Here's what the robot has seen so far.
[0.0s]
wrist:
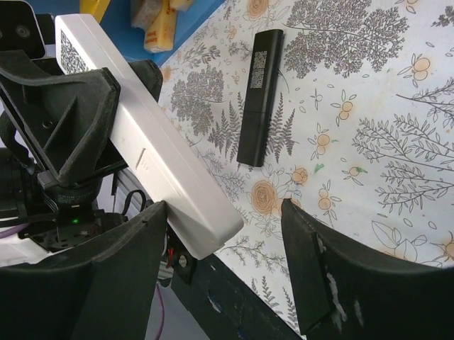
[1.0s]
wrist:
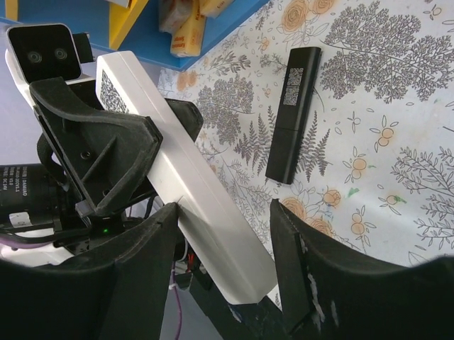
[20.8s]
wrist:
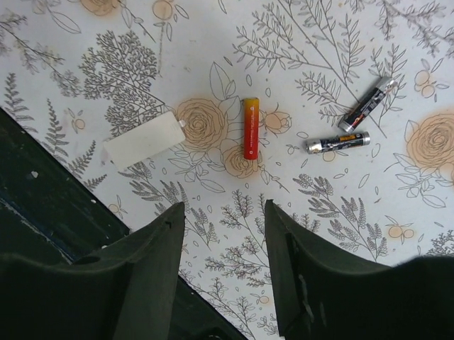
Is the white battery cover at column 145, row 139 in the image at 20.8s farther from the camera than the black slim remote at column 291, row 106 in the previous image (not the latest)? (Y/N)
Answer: N.
